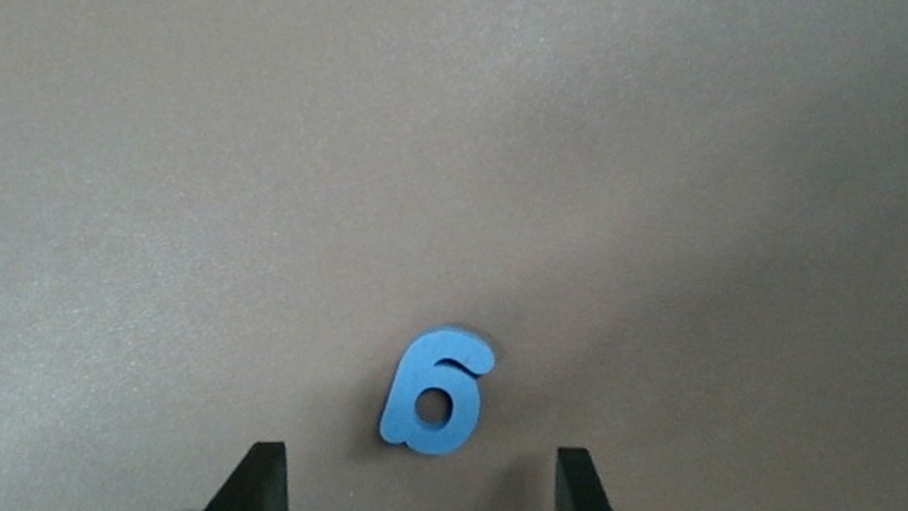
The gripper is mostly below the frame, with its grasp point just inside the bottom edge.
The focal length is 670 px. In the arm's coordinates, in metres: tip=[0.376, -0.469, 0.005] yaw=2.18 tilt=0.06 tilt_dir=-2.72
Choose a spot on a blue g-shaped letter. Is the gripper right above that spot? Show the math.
Blue g-shaped letter: pixel (447, 357)
Going straight down, the gripper lands at: (423, 474)
Offset right in the image ≈ 0.007 m
Offset up in the image ≈ 0.033 m
Image right, in the arm's axes = (cos(yaw), sin(yaw)) = (cos(2.18), sin(2.18)) = (-0.572, 0.820)
Image up, in the arm's axes = (-sin(yaw), cos(yaw)) = (-0.820, -0.572)
Move = offset right × image right + offset up × image up = 0.007 × (-0.572, 0.820) + 0.033 × (-0.820, -0.572) = (-0.031, -0.013) m
Target = tip + move = (0.376, -0.469) + (-0.031, -0.013) = (0.345, -0.482) m
Distance to move = √((-0.031)² + (-0.013)²) = 0.034 m
Lined up (within 0.02 m)? 0.034 ≥ 0.02, so no
